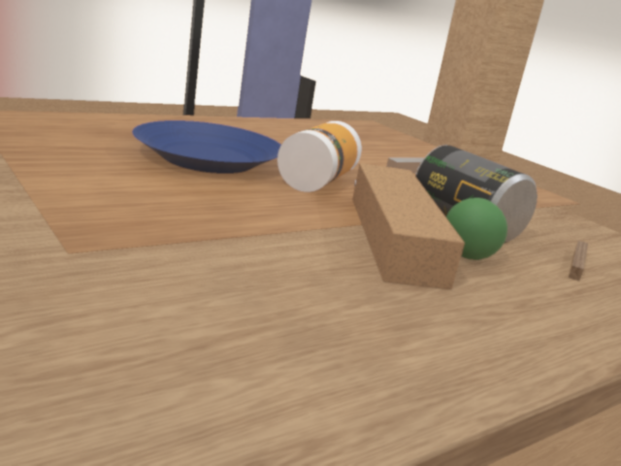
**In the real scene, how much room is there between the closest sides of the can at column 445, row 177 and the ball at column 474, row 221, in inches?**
0.2

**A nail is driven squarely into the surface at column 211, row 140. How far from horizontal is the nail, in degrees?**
64

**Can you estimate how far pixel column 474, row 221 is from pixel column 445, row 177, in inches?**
4.1

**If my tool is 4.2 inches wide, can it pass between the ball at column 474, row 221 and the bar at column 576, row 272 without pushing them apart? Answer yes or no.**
no

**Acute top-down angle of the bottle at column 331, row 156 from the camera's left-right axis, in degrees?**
68

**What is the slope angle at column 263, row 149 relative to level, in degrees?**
34

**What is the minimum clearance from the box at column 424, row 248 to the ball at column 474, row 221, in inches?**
0.4

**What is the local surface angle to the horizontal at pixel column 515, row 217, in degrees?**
90

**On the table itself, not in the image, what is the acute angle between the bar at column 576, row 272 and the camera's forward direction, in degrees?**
22

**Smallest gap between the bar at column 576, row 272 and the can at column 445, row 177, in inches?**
2.0

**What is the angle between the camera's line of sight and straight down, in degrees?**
69

